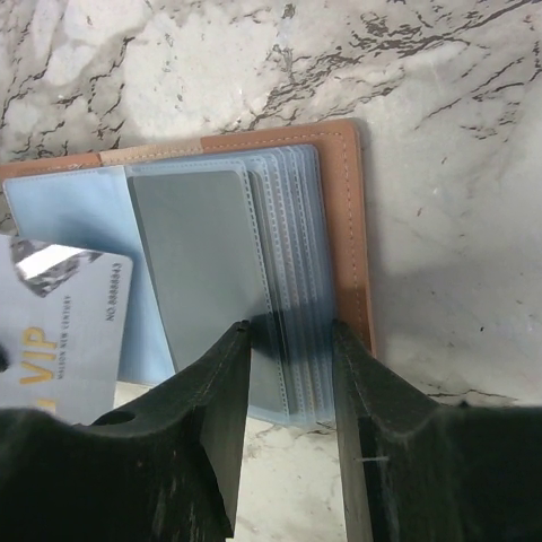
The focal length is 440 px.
Input: Is the robot's tool lined up with the brown card holder seen at (334,138), allowing 4 cm of error?
[A] No
[B] Yes
Output: A
Input: Would the gripper have to move left or right to meet the VIP credit card seen at (51,302)?
[A] right
[B] left
Output: B
Input: By how much should the gripper move forward to bring its tips level with the VIP credit card seen at (51,302)?
Output: 1.9 cm
